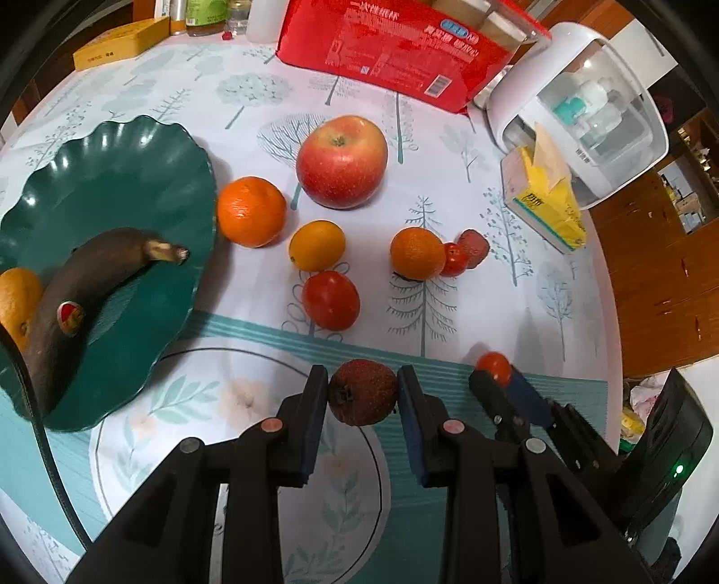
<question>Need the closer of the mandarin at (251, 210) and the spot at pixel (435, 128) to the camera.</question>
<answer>the mandarin at (251, 210)</answer>
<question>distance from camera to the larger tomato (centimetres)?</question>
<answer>about 15.3 cm</answer>
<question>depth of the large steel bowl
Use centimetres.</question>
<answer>large steel bowl not visible</answer>
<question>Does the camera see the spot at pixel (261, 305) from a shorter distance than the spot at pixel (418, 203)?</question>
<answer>yes</answer>
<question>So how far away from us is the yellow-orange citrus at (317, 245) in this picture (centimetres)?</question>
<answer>about 16.0 cm</answer>
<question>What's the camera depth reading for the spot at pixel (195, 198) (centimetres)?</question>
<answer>about 14.6 cm</answer>
